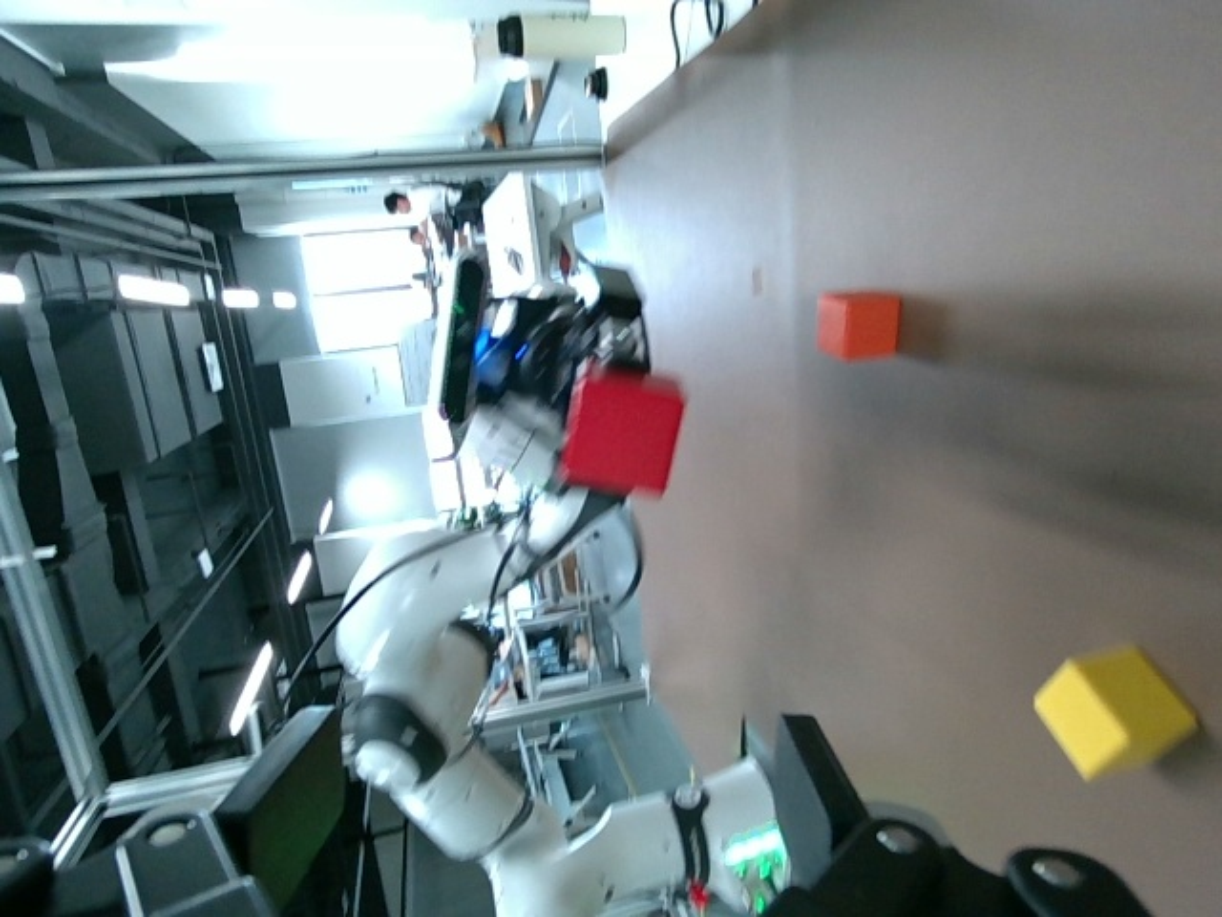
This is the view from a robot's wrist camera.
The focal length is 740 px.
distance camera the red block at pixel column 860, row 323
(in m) 0.598
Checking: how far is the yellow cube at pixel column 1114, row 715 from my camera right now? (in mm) 394
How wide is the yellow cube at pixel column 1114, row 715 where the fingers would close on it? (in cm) 6.7
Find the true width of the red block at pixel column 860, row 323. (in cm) 6.6
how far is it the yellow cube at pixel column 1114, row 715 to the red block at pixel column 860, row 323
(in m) 0.329
